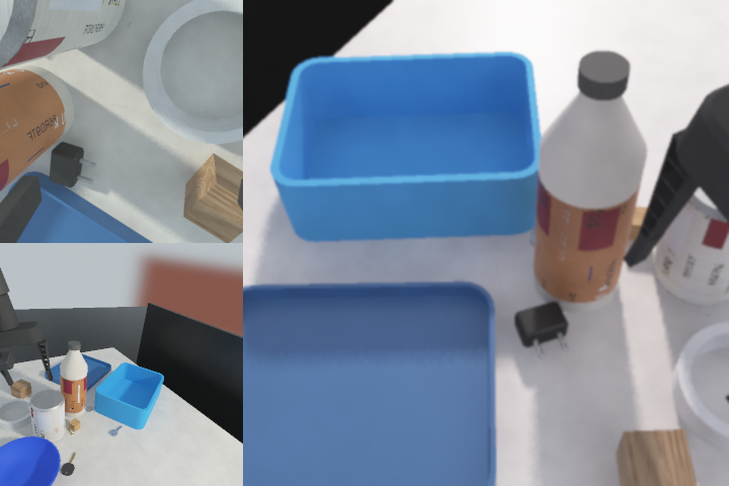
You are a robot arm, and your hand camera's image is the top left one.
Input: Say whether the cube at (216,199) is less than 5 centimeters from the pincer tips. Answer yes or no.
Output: No.
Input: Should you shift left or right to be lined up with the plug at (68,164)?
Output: Left, no doubt.
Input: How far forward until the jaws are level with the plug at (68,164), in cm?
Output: Approximately 8.3 centimeters.
